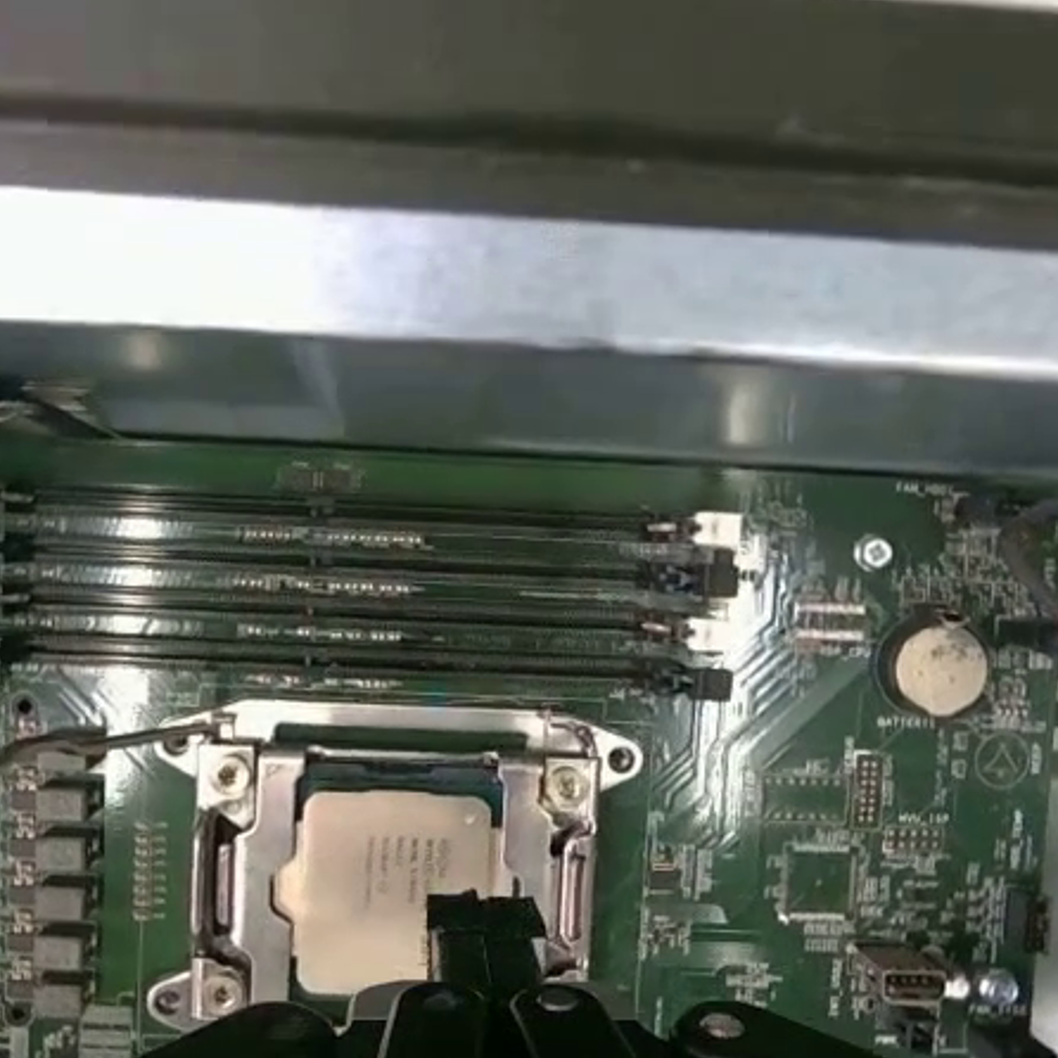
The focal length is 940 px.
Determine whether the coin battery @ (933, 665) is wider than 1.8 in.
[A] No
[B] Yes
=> [A]
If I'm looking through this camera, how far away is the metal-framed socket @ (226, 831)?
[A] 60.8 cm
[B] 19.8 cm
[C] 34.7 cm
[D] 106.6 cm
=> [B]
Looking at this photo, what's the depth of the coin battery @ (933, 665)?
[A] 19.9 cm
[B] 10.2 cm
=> [A]
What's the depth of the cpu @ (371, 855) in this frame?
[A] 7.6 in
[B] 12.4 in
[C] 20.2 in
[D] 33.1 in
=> [A]
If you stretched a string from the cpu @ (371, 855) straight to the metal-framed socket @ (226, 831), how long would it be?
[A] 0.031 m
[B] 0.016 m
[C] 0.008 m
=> [A]
